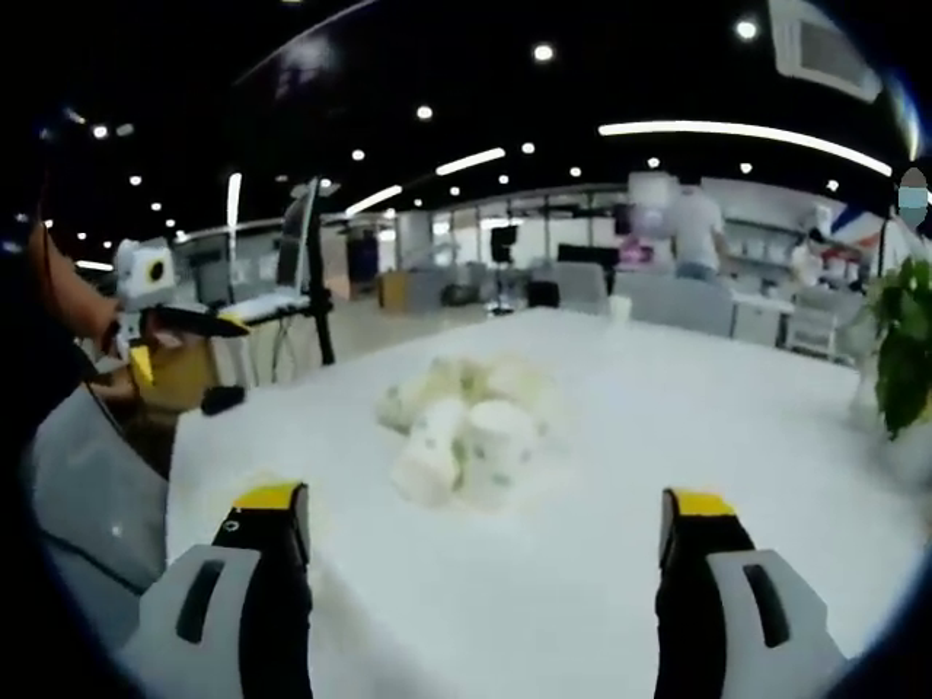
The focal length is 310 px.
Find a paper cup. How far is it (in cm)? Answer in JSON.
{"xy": [500, 433], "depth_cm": 22.5}
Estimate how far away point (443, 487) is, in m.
0.24
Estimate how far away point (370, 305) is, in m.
5.25
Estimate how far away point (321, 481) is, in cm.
27.2
